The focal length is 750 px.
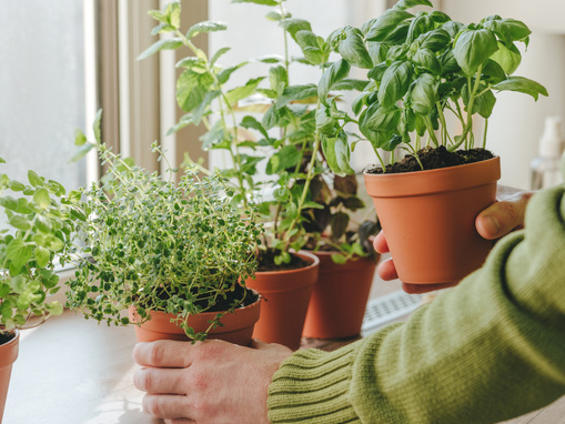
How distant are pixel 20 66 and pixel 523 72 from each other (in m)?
1.69

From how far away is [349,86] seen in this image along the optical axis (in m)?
0.94

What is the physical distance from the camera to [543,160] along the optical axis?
240cm

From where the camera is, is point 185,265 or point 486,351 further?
point 185,265

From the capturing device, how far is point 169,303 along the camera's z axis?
0.84 meters

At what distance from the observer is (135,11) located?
1379 millimetres

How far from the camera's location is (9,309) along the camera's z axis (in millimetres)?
732

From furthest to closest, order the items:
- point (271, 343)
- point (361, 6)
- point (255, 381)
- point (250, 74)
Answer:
point (361, 6) → point (250, 74) → point (271, 343) → point (255, 381)

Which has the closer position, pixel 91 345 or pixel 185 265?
pixel 185 265

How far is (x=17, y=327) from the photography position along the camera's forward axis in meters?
0.79

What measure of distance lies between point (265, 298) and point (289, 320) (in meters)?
0.05

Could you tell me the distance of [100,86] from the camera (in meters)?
1.39

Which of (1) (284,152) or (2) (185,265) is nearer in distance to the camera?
(2) (185,265)

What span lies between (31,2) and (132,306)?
0.69 meters

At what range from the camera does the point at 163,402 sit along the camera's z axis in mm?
841

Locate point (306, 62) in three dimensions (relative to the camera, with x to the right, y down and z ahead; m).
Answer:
(0.04, -0.22, 1.10)

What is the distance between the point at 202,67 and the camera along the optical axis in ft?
3.66

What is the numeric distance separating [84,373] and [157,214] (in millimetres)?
305

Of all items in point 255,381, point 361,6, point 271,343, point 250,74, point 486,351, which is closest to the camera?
point 486,351

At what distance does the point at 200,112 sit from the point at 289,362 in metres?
0.43

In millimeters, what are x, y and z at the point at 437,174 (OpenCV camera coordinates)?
(173, -41, 844)

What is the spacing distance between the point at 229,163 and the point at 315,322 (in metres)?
0.58

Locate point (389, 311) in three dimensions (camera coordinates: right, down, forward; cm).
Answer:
(20, 19, 145)
